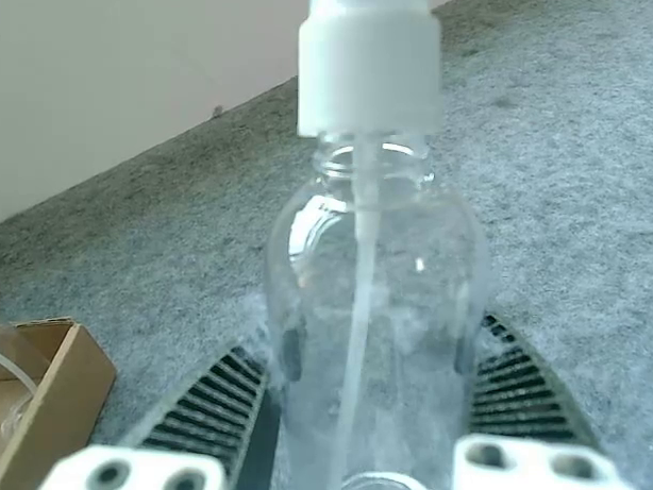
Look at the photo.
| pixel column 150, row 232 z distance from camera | 13.9 inches |
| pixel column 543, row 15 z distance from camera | 19.7 inches |
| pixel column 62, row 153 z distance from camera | 16.2 inches |
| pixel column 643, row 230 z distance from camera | 10.3 inches |
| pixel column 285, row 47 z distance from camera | 19.4 inches |
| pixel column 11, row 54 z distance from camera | 14.1 inches |
